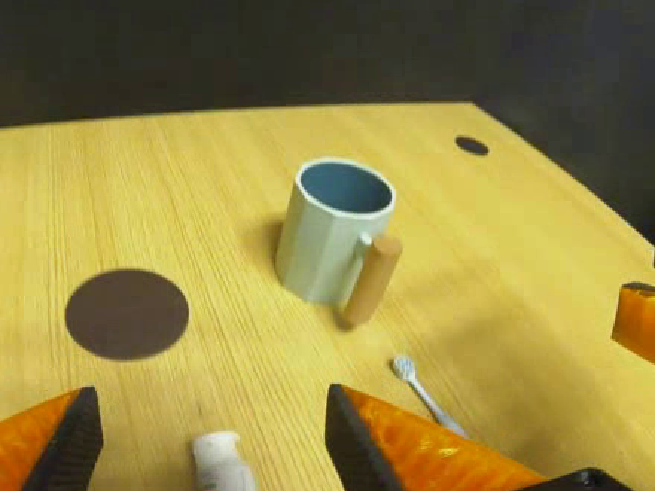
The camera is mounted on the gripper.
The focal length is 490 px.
Relative to the spot at <435, 392>, how far back does the spot at <553, 217> sit, in centimetres? -> 22.1 cm
how far away is the spot at <133, 61> from the camera in this shot
Use centimetres. -> 48.5 cm
Of the spot at <375, 314> and the spot at <341, 90>, which has the smaller depth? -> the spot at <375, 314>
How far is the spot at <158, 276> from me, looking through this camera, in centimetres? -> 35.2 cm
Report the depth value at the spot at <6, 30>. Use centimetres. -> 38.1 cm
